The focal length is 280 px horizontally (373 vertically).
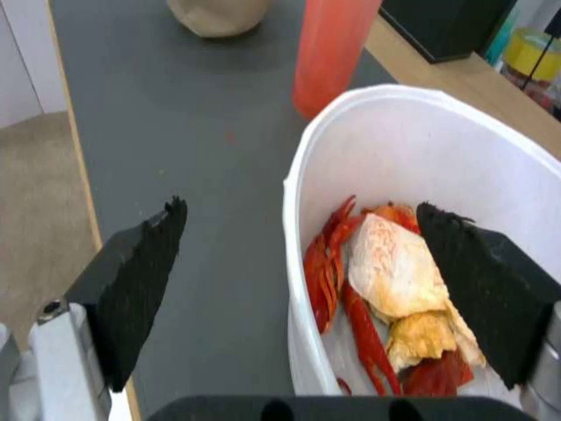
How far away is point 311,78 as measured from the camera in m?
0.30

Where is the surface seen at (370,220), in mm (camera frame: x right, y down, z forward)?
(71, 6, 226)

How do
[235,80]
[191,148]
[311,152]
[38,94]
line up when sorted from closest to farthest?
1. [311,152]
2. [191,148]
3. [235,80]
4. [38,94]

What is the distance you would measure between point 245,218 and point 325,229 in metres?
0.07

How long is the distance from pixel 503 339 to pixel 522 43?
2.766 feet

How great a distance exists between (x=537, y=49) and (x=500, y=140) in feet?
2.17

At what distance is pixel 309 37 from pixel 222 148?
11.8cm

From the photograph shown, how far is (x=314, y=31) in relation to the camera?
0.870ft

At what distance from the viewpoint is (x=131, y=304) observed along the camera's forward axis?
0.280 ft

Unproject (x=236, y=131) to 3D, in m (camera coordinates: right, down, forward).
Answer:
(-0.048, -0.064, 0.307)

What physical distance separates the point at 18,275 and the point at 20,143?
0.49 m

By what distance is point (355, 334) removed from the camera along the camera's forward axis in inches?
7.71

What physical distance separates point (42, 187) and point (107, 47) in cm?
104.2

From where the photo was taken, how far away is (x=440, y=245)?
0.353 feet

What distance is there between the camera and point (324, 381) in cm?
9.3

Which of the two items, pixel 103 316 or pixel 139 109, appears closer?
pixel 103 316

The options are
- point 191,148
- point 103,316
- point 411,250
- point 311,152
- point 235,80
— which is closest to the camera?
point 103,316

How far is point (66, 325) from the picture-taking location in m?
0.07

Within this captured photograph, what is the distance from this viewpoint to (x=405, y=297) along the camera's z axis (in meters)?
0.19

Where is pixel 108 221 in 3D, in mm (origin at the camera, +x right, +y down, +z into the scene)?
(-139, 7, 226)

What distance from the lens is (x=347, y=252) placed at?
0.737 ft

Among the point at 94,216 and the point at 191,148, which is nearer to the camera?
the point at 94,216

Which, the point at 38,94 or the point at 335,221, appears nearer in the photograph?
the point at 335,221
